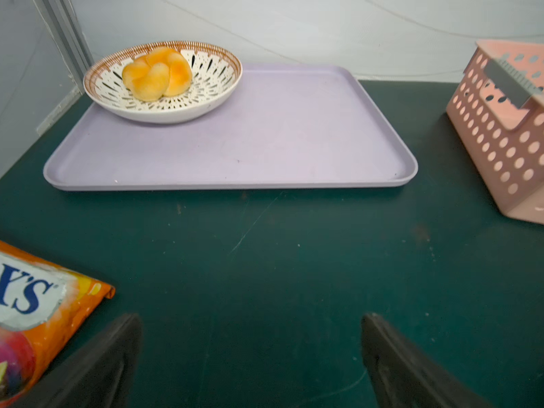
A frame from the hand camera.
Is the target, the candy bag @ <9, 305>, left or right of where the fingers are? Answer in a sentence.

In this image, the candy bag @ <9, 305> sits on the gripper's left.

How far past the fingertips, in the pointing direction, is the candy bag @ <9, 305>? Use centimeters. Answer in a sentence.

Only counting the approach direction, the candy bag @ <9, 305> is forward of the fingertip plane by 3.3cm.

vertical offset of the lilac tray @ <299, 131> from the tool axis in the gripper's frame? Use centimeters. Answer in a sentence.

The up/down offset of the lilac tray @ <299, 131> from the tool axis, in the tool frame, is 2.9cm up.

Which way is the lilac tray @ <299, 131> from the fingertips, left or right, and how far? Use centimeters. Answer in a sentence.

The lateral offset of the lilac tray @ <299, 131> from the gripper fingertips is 6.2cm right.

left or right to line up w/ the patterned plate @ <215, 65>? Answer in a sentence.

In the photo, the patterned plate @ <215, 65> is found to the left of the gripper.

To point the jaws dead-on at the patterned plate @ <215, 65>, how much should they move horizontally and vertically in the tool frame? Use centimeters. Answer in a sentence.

In gripper coordinates, pointing the fingers straight at the patterned plate @ <215, 65> calls for a shift of 5.2cm left and 9.9cm up.

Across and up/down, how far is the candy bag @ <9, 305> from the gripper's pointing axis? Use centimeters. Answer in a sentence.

The in-plane displacement from the gripper axis to the candy bag @ <9, 305> amounts to 14.5cm left and 2.9cm down.

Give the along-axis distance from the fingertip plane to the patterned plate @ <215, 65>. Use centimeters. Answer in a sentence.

In the pointing direction, the distance still to close between the jaws and the patterned plate @ <215, 65> is 34.2cm.

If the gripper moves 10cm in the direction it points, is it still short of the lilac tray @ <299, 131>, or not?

Yes

